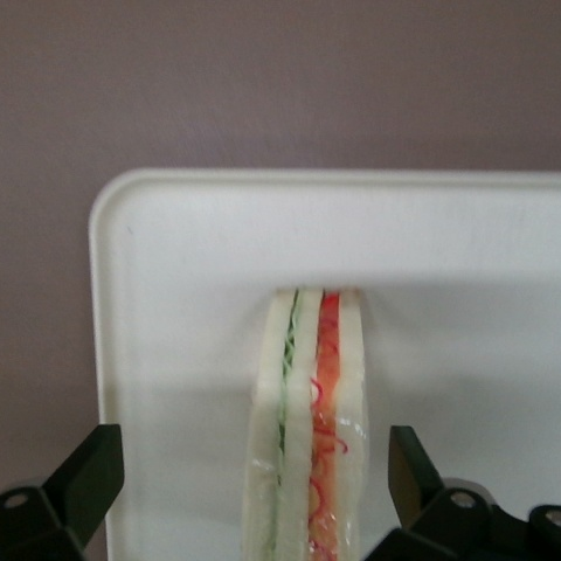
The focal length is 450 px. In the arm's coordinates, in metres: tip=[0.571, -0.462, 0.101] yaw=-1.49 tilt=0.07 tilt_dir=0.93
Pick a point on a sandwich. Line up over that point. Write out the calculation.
Sandwich: at (307, 421)
Where the gripper would land: (265, 409)
Error right in the picture ≈ 0.017 m
Error up in the picture ≈ -0.003 m
Picture right, in the arm's axes = (cos(yaw), sin(yaw)) = (cos(-1.49), sin(-1.49)) = (0.081, -0.997)
Picture up, in the arm's axes = (-sin(yaw), cos(yaw)) = (0.997, 0.081)
Move = error right × picture right + error up × picture up = 0.017 × (0.081, -0.997) + (-0.003) × (0.997, 0.081) = (-0.002, -0.017) m
New position = tip + move = (0.571, -0.462) + (-0.002, -0.017) = (0.569, -0.479) m
Length of the move = √((-0.002)² + (-0.017)²) = 0.017 m
Lined up to begin with (within 0.02 m)? 0.017 < 0.02, so yes
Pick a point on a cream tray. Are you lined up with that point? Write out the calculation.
Cream tray: at (179, 292)
Where the gripper would land: (265, 409)
Error right in the picture ≈ -0.057 m
Error up in the picture ≈ 0.039 m
Picture right, in the arm's axes = (cos(yaw), sin(yaw)) = (cos(-1.49), sin(-1.49)) = (0.081, -0.997)
Picture up, in the arm's axes = (-sin(yaw), cos(yaw)) = (0.997, 0.081)
Move = error right × picture right + error up × picture up = -0.057 × (0.081, -0.997) + 0.039 × (0.997, 0.081) = (0.034, 0.060) m
New position = tip + move = (0.571, -0.462) + (0.034, 0.060) = (0.605, -0.402) m
Length of the move = √(0.034² + 0.060²) = 0.069 m
Lined up (within 0.02 m)? 0.069 ≥ 0.02, so no
